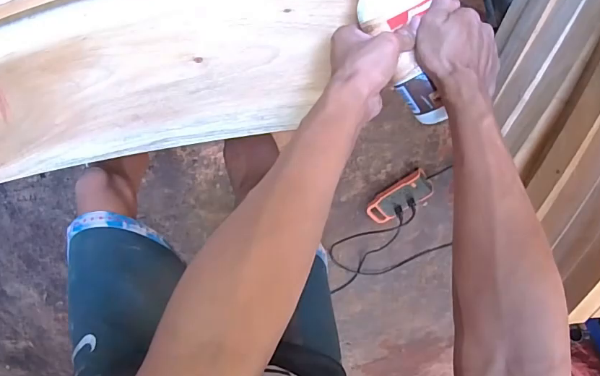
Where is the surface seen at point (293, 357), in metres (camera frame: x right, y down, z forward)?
(-0.008, 0.187, 0.469)

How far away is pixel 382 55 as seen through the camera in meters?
0.376

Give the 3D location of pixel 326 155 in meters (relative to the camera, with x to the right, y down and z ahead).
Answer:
(0.021, -0.025, 0.347)

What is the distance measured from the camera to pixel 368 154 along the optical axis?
1.197 m

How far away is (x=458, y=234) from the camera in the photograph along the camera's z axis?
1.044ft

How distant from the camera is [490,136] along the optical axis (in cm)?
33.3

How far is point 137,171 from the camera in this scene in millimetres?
716

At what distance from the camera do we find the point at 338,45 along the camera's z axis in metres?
0.408

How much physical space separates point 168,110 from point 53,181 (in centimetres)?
77.5

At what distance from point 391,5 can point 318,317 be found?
359 mm

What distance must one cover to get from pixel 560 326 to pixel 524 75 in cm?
32.5

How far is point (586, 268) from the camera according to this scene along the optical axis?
36.7cm

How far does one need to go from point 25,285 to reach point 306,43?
140.2 cm

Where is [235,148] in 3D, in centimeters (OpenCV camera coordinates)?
(-10.8, -6.7, 74.5)

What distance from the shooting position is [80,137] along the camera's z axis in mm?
525

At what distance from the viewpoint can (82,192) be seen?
547 millimetres
